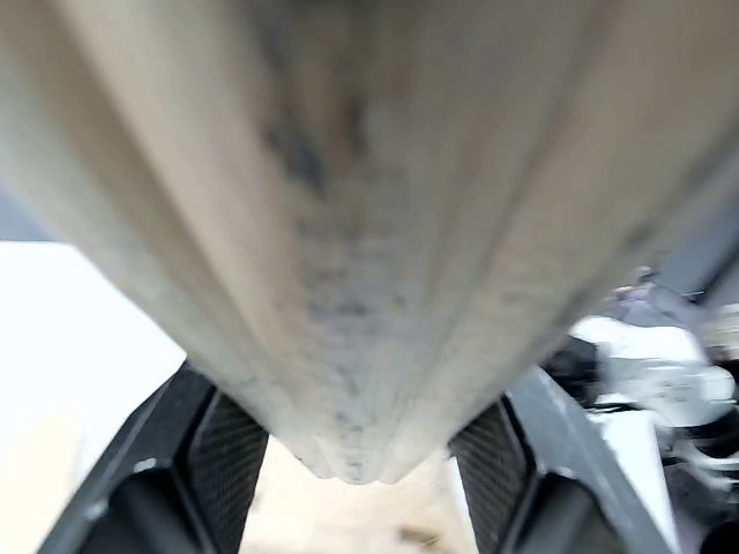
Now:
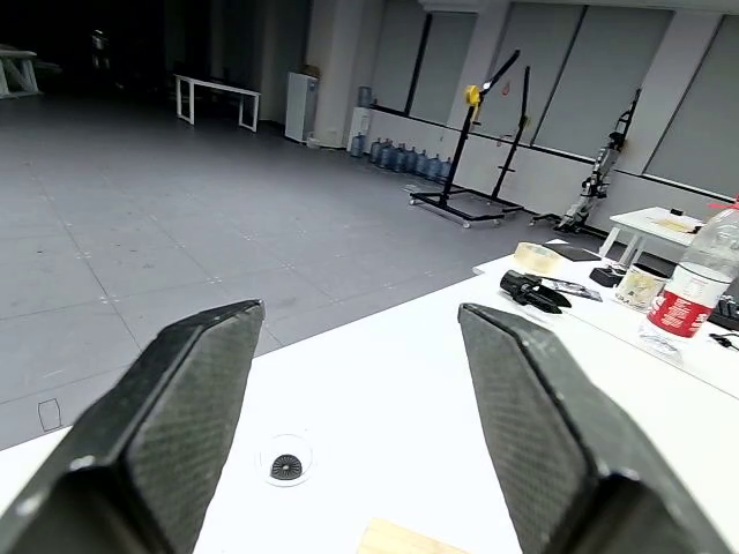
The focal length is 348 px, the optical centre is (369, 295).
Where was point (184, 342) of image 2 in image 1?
on the gripper
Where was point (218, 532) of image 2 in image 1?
[153, 332]
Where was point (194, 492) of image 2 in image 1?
on the gripper
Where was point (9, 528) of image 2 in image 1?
on the gripper
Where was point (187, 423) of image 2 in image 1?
on the gripper
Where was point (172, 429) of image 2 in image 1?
on the gripper
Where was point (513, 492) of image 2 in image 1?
on the gripper
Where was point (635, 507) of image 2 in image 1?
on the gripper
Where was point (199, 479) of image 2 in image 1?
on the gripper
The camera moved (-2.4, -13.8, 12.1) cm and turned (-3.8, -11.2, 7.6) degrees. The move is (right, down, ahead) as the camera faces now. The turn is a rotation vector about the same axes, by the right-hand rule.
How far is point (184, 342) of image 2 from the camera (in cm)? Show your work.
Same point in image 1: it moves with the camera, so can't triangulate
Depth ≈ 6.6 cm
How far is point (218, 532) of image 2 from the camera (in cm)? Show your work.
Same point in image 1: (153, 332)
Lens distortion: small
With the camera's turn undone = (153, 332) rotated by (3.8, 11.2, -7.6) degrees = (243, 328)
Disparity in y = 328 - 532 = -204 px
Pixels from centre = 328 - 295 = 33 px
Depth = (focal length · move down - pixels from centre · move ahead) / disparity = (348 · (-13.8) - 33 · 12.1) / (-204) = (-4802.4 - 399.3) / (-204) = -5201.7 / (-204) = 25.5 cm
